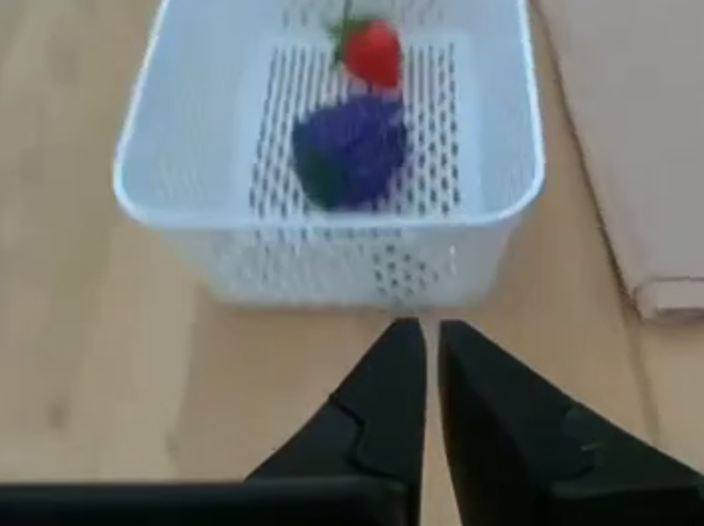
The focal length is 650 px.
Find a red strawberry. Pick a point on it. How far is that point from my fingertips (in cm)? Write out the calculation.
Where the fingertips would meet: pixel (436, 354), depth ≈ 11.0 cm
Red strawberry: pixel (367, 48), depth ≈ 31.9 cm
Ahead = object depth − fingertip depth = 31.9 − 11.0 = 20.9 cm
Right of the fingertips ≈ -1.4 cm
Down from the fingertips ≈ -11.4 cm
Total distance = √(ahead² + right² + down²) = √(20.9² + (-1.4)² + (-11.4)²) = 23.8 cm
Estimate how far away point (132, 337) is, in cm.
27.8
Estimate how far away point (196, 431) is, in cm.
25.5
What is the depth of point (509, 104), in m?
0.260
